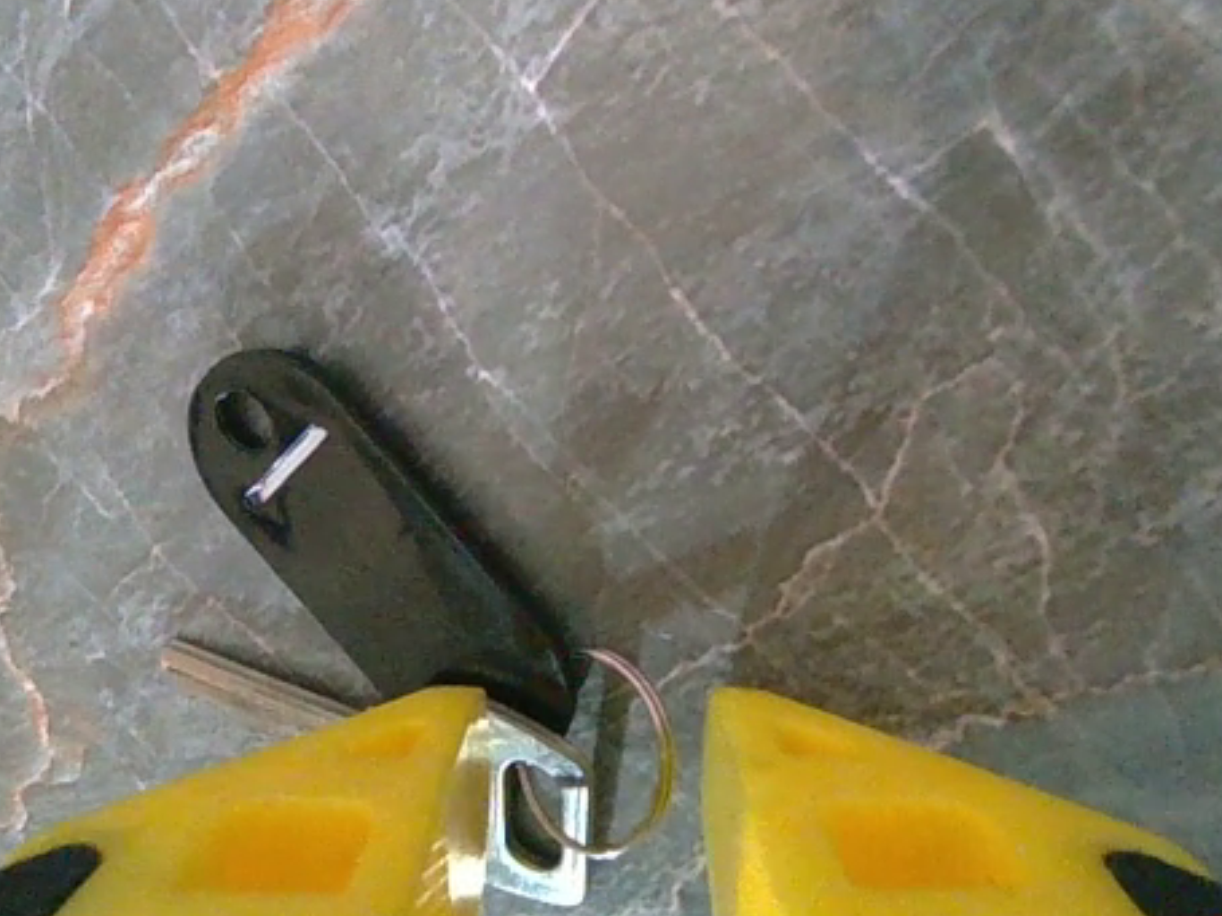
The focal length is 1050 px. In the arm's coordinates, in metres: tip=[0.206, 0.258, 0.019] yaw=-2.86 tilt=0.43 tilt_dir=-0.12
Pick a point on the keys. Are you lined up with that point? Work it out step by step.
Keys: at (533, 807)
Spot straight below the gripper: (618, 708)
Error right in the image ≈ -0.007 m
Error up in the image ≈ -0.011 m
Image right, in the arm's axes = (cos(yaw), sin(yaw)) = (cos(-2.86), sin(-2.86)) = (-0.961, -0.278)
Image up, in the arm's axes = (-sin(yaw), cos(yaw)) = (0.278, -0.961)
Move = error right * image right + error up * image up = -0.007 * (-0.961, -0.278) + (-0.011) * (0.278, -0.961) = (0.004, 0.013) m
Target = tip + move = (0.206, 0.258) + (0.004, 0.013) = (0.210, 0.271) m
Distance to move = sqrt(0.004^2 + 0.013^2) = 0.014 m
Lined up (within 0.02 m)? 0.014 < 0.02, so yes
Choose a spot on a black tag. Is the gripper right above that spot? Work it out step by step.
Black tag: at (371, 525)
Spot straight below the gripper: (618, 708)
Error right in the image ≈ -0.023 m
Error up in the image ≈ 0.016 m
Image right, in the arm's axes = (cos(yaw), sin(yaw)) = (cos(-2.86), sin(-2.86)) = (-0.961, -0.278)
Image up, in the arm's axes = (-sin(yaw), cos(yaw)) = (0.278, -0.961)
Move = error right * image right + error up * image up = -0.023 * (-0.961, -0.278) + 0.016 * (0.278, -0.961) = (0.027, -0.009) m
Target = tip + move = (0.206, 0.258) + (0.027, -0.009) = (0.233, 0.249) m
Distance to move = sqrt(0.027^2 + (-0.009)^2) = 0.028 m
Lined up (within 0.02 m)? 0.028 >= 0.02, so no
